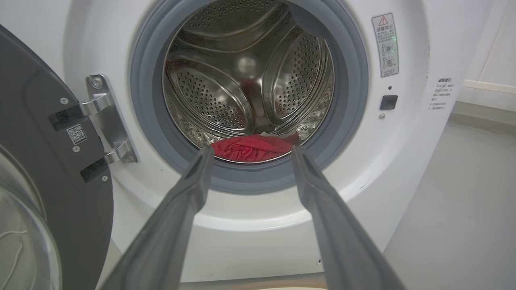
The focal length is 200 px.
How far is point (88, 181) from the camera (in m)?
0.252
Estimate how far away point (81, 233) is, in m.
0.246
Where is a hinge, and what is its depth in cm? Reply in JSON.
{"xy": [99, 108], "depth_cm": 25.9}
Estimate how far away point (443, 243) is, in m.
0.579
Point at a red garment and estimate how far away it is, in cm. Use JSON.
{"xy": [253, 148], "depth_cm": 53.1}
